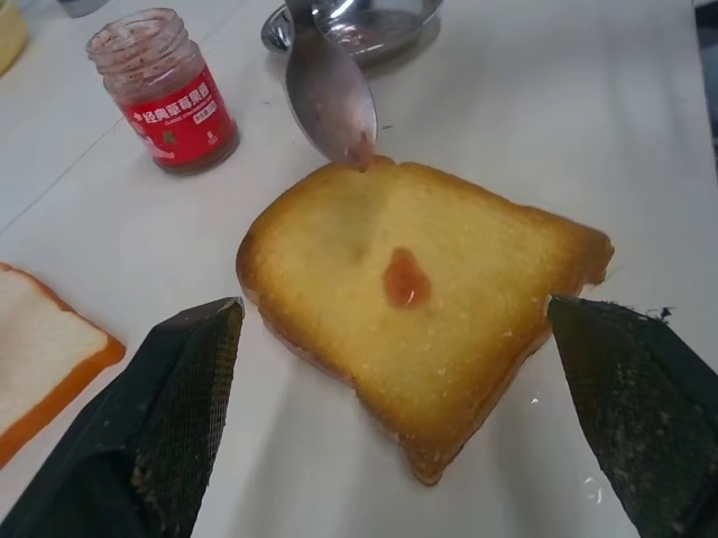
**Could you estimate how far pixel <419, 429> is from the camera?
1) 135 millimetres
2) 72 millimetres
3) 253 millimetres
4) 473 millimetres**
1) 135 millimetres

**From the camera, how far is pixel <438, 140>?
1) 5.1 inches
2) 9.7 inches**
2) 9.7 inches

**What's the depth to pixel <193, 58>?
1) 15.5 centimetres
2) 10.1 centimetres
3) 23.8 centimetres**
3) 23.8 centimetres

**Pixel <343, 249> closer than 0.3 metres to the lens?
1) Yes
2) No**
1) Yes

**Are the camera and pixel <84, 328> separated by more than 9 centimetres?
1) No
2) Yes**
2) Yes

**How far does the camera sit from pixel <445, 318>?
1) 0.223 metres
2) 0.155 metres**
2) 0.155 metres

